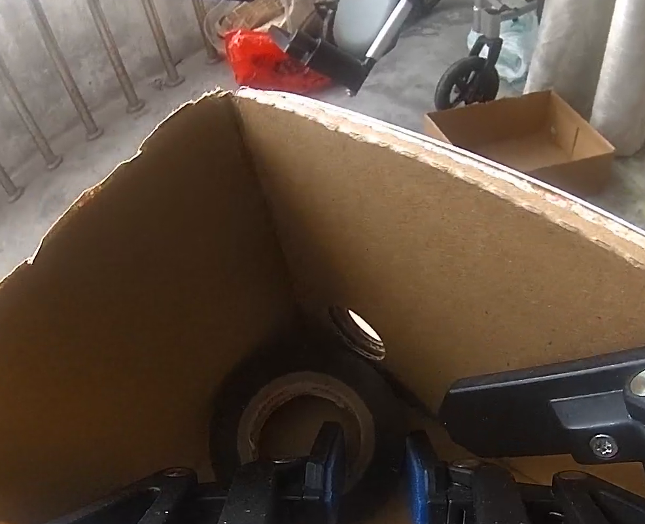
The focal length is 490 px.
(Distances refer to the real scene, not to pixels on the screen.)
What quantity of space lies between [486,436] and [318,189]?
0.073 meters

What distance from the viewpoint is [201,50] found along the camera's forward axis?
1398 mm

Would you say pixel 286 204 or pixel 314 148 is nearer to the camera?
pixel 314 148

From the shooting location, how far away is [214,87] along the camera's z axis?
1298mm

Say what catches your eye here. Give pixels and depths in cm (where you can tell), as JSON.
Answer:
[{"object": "open cardboard box", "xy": [112, 322]}, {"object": "black tape roll", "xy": [226, 439]}, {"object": "wheelchair", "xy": [393, 8], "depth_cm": 70.6}, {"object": "red bag", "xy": [256, 57], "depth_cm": 106.8}, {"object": "low cardboard tray", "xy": [524, 139], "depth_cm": 91.5}]

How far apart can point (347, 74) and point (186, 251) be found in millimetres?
617

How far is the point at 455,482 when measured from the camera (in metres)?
0.094

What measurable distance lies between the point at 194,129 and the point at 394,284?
0.068 m

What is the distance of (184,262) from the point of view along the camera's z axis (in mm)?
139

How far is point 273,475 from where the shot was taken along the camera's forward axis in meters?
0.095

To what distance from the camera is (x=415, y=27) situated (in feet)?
4.359

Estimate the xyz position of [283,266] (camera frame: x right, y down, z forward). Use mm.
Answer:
(-13, 1, 168)

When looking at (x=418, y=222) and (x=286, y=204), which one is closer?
(x=418, y=222)

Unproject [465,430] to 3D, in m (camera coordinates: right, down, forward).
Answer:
(0.030, 0.035, 0.096)

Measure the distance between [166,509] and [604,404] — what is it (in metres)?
0.080

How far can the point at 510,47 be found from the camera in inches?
37.37

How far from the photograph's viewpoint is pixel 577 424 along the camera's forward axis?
0.236 ft

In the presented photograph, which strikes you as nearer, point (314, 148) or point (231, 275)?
point (314, 148)
